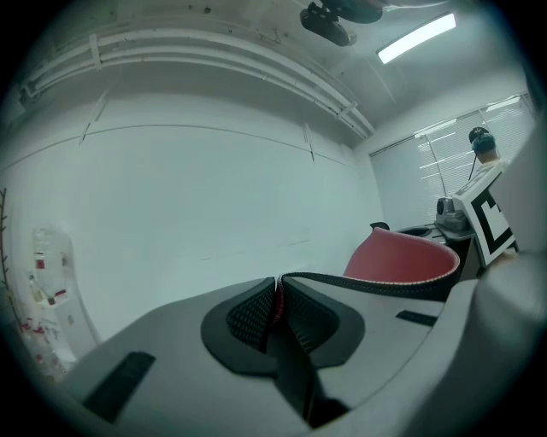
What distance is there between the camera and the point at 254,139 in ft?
3.568

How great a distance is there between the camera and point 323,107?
124.8 centimetres

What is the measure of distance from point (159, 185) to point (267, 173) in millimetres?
833

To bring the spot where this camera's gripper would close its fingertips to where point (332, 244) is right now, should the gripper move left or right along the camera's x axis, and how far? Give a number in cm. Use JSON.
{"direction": "right", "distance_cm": 66.7}

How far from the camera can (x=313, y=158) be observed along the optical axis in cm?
144.7

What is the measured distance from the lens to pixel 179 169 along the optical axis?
754mm

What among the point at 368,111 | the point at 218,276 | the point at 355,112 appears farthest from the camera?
the point at 368,111

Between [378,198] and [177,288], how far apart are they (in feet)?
8.937

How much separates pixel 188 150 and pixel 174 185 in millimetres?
293

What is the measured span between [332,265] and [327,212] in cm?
61.5

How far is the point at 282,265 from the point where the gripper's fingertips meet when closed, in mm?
998

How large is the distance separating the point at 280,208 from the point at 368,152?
2.023m

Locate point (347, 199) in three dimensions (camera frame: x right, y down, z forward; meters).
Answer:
(1.041, -0.256, 1.693)

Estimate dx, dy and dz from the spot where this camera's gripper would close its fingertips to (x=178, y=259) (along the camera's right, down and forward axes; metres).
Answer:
(-0.612, 0.216, 0.571)

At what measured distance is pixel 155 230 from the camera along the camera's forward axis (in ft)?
2.079

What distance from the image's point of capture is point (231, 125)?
993mm

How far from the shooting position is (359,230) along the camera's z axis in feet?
5.794

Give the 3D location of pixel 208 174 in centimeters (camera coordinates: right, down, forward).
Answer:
(-47.6, -31.1, 85.6)

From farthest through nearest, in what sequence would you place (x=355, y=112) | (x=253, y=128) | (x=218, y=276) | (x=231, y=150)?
(x=355, y=112), (x=253, y=128), (x=231, y=150), (x=218, y=276)

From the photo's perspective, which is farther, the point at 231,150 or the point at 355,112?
the point at 355,112

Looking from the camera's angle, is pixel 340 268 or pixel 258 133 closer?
pixel 258 133

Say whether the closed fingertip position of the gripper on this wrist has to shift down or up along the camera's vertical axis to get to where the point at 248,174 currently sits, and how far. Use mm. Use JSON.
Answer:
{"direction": "up", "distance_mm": 402}

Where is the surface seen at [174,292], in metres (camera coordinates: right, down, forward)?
(-0.629, 0.476, 0.627)

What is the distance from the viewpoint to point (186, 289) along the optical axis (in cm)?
66.9

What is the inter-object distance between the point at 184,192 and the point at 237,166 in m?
0.448

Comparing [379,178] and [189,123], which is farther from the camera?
[379,178]

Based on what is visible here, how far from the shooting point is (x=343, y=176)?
1.725m
